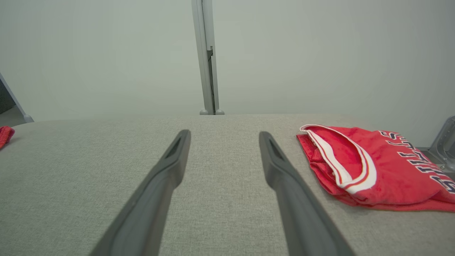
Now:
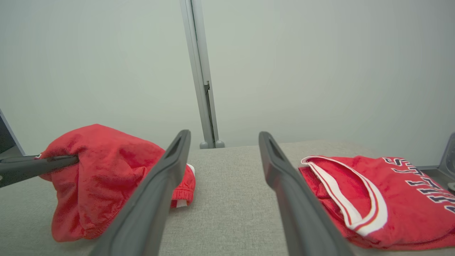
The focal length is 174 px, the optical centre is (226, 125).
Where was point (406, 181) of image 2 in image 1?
[398, 152]
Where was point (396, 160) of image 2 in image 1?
[391, 134]
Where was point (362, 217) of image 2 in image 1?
[353, 179]
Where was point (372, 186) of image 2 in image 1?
[365, 154]
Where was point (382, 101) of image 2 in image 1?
[387, 80]
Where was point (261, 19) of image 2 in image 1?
out of view
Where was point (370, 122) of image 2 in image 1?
[371, 100]
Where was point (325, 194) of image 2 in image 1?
[319, 158]
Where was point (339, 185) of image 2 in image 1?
[334, 151]
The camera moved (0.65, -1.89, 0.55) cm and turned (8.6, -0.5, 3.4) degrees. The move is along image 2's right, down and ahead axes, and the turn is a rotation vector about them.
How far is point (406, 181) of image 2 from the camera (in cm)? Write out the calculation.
Same point in image 1: (398, 152)
Lens distortion: too large to triangulate
Depth ≈ 24.9 cm
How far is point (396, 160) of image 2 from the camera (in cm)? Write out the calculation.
Same point in image 1: (391, 134)
Lens distortion: too large to triangulate
Depth ≈ 31.0 cm
